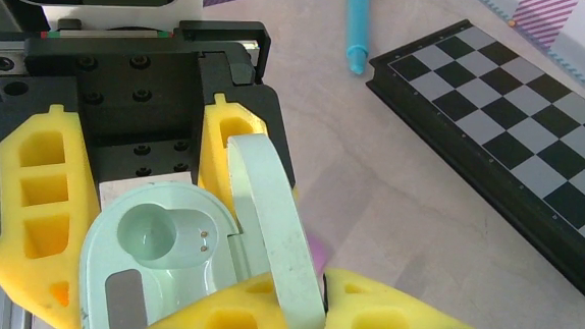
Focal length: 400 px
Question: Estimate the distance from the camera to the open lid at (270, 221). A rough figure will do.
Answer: The open lid at (270, 221) sits about 3 inches away.

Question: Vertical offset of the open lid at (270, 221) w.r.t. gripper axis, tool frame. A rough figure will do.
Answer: Around 1 inch up, I think.

